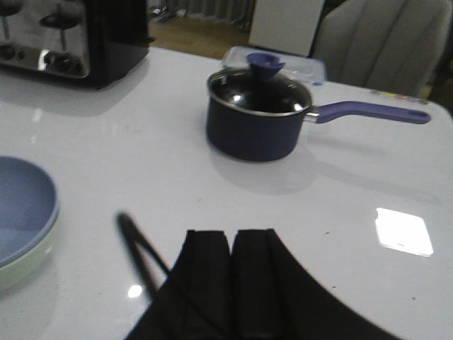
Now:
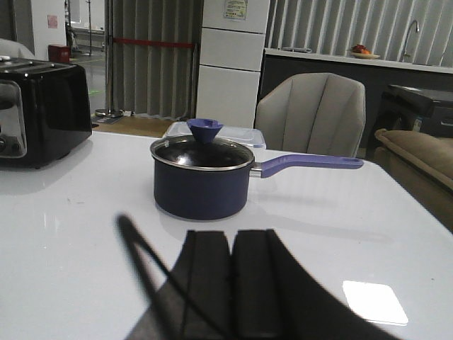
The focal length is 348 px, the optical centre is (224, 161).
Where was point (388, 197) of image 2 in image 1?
[450, 151]
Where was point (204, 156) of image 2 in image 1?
[260, 98]
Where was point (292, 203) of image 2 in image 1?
[344, 150]
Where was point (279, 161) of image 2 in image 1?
[338, 108]
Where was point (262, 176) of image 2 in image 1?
[317, 121]
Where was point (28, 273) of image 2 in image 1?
[96, 199]
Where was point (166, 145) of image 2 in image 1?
[223, 81]
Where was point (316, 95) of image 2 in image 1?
[393, 12]
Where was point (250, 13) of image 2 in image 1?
out of view
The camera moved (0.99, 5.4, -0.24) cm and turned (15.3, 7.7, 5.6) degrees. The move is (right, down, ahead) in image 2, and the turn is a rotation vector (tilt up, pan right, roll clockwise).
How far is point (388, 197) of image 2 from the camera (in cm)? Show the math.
In image 1: (450, 151)
Lens distortion: small
With the camera's turn undone = (450, 151) rotated by (-15.3, -7.7, -5.6) degrees = (395, 224)
Parallax in y = 224 - 197 = 27 px
Pixels from centre = 224 - 161 = 63 px
Depth = (focal length * move down - pixels from centre * move ahead) / parallax = (348 * 5.4 - 63 * (-0.24)) / 27 = (1879.2 - (-15.12)) / 27 = 1894.32 / 27 = 70.2 cm
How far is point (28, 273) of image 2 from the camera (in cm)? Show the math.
In image 1: (96, 199)
Lens distortion: small
With the camera's turn undone = (96, 199) rotated by (-15.3, -7.7, -5.6) degrees = (37, 321)
Parallax in y = 321 - 273 = 48 px
Pixels from centre = 321 - 161 = 160 px
Depth = (focal length * move down - pixels from centre * move ahead) / parallax = (348 * 5.4 - 160 * (-0.24)) / 48 = (1879.2 - (-38.4)) / 48 = 1917.6 / 48 = 39.9 cm
